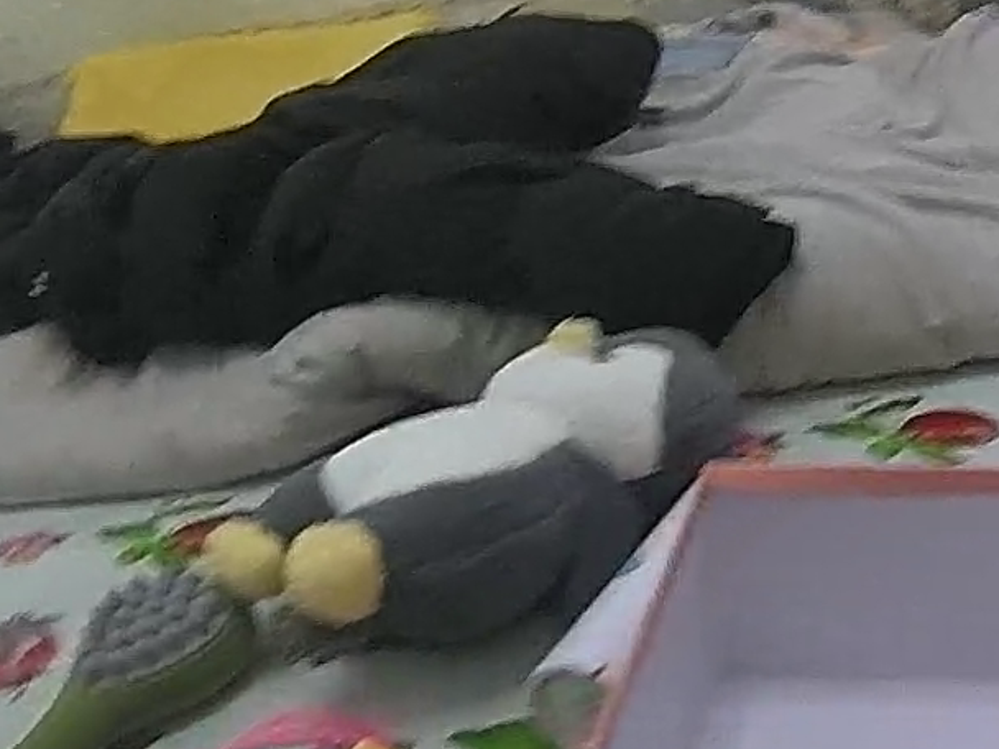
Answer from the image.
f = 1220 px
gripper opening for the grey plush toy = 11.9 cm
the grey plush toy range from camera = 59.0 cm
